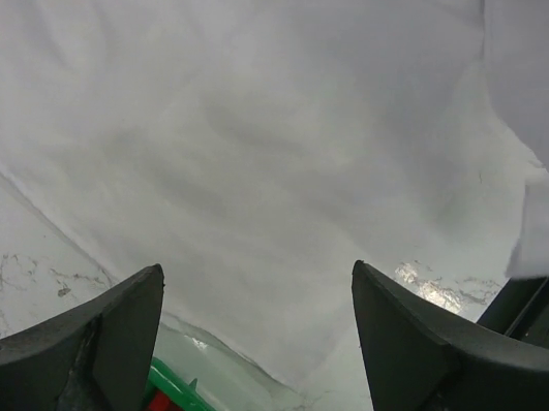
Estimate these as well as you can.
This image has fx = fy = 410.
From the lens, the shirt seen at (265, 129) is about 35 cm away.
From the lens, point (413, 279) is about 35 cm away.
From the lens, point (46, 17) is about 34 cm away.
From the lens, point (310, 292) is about 34 cm away.
